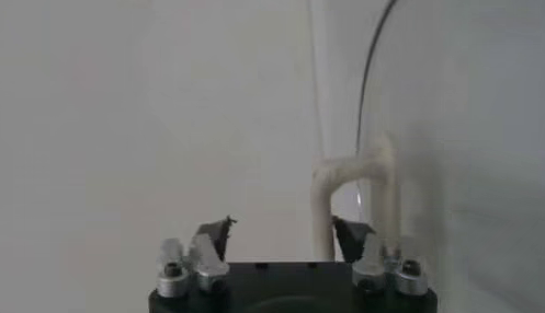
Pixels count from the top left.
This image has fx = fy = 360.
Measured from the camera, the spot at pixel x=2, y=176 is 21.3 inches away.
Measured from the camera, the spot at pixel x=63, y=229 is 22.1 inches away.
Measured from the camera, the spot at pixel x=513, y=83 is 5.5 inches away.
